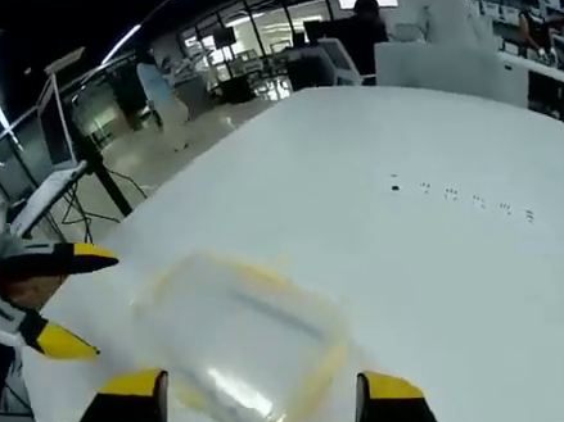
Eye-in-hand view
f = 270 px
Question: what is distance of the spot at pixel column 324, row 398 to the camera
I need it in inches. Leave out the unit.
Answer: 6.9

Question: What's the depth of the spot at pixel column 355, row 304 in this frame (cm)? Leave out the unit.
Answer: 24.0

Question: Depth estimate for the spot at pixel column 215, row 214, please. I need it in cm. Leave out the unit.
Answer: 42.8

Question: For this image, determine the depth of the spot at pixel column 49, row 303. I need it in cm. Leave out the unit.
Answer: 36.8

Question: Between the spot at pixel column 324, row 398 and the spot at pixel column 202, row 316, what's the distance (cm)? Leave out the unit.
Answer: 16.1

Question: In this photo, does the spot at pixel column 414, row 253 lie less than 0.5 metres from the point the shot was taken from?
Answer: Yes

